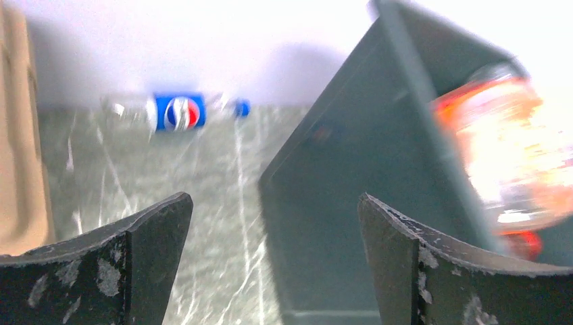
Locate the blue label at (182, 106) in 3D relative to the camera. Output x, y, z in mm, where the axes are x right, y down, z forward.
[-159, -89, 447]
